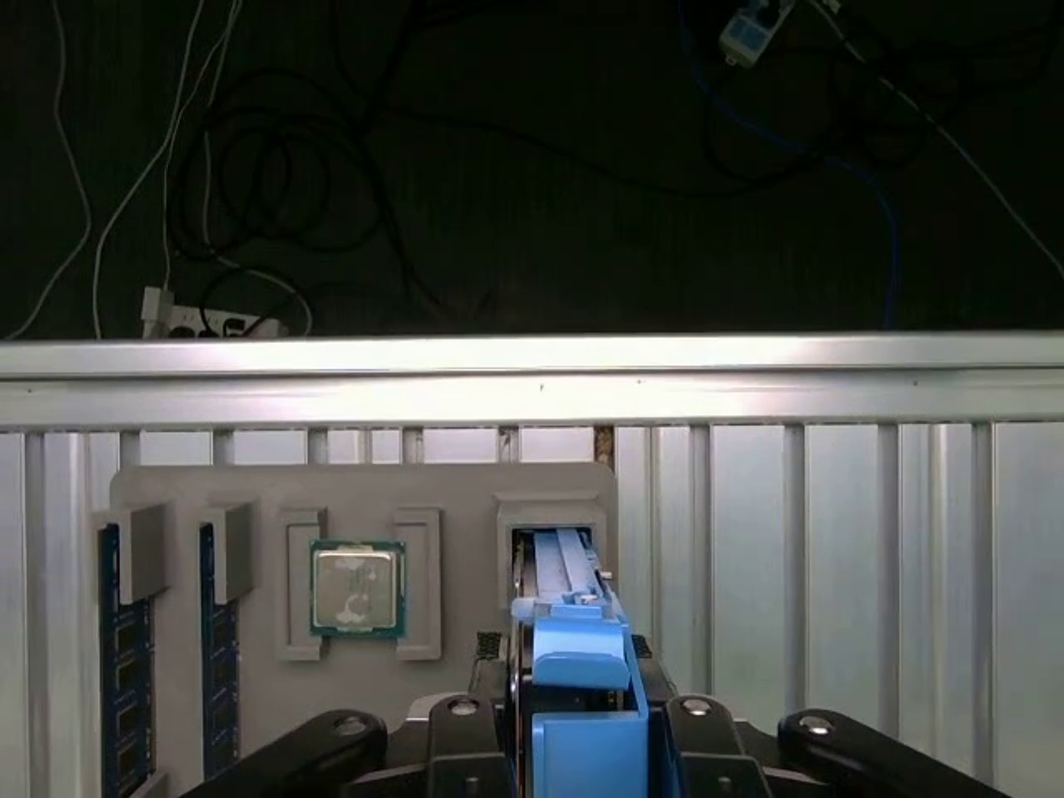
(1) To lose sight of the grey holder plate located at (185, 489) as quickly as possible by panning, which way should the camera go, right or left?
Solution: right
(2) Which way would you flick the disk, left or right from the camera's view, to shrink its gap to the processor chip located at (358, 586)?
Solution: left
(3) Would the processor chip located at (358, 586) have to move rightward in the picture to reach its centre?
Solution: yes
